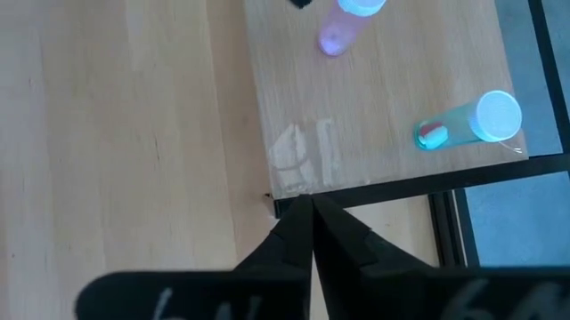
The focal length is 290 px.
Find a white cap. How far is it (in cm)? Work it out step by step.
Pixel: (495, 119)
Edge pixels: (485, 141), (509, 94)
Span in pixels = √((509 − 485)² + (141 − 94)²) = 53 px
Physical span ≈ 2.8 cm
Distance = focal length × physical span ÷ span in pixels = 290 × 2.8 ÷ 53 = 15.3 cm
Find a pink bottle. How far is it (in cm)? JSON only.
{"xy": [345, 19], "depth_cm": 16.7}
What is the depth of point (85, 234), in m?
0.314
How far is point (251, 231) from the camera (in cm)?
33.5
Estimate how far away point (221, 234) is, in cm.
33.1
